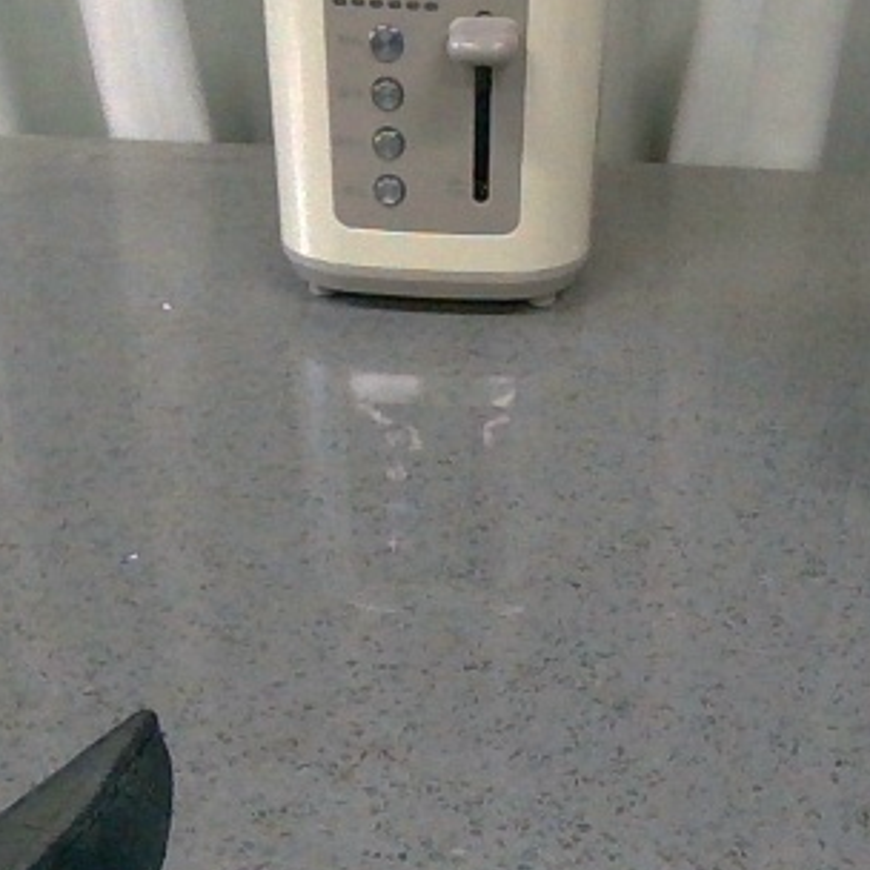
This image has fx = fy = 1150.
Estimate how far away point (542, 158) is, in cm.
49.6
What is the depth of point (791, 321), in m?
0.56
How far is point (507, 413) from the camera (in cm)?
46.8
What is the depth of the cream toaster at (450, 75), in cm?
49.6
